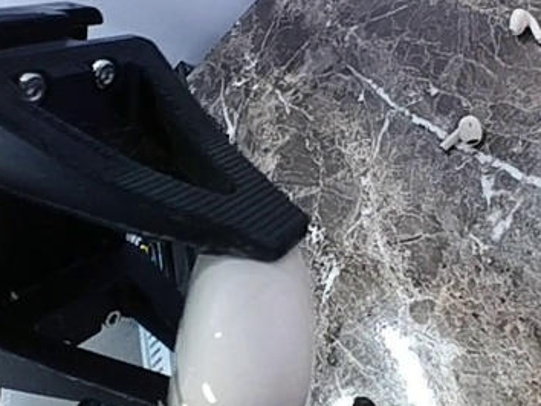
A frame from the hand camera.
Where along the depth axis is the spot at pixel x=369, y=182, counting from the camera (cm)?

37.1 cm

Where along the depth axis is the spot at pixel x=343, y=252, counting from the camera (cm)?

36.1 cm

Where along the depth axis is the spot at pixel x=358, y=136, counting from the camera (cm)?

40.0 cm

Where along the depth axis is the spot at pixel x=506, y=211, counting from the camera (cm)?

28.1 cm

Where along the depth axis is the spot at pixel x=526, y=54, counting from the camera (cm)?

31.0 cm

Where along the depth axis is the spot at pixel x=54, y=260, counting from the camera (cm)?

14.5 cm

